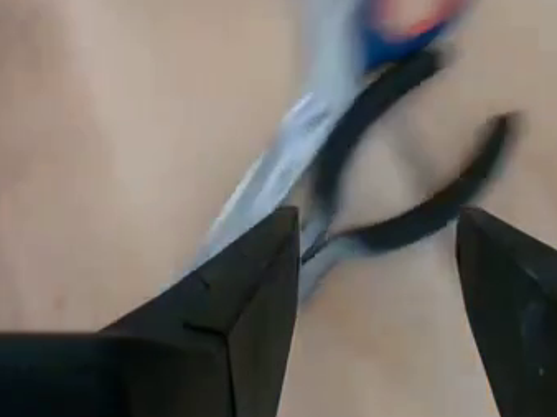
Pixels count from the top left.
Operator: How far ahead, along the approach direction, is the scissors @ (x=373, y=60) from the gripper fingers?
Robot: 95 millimeters
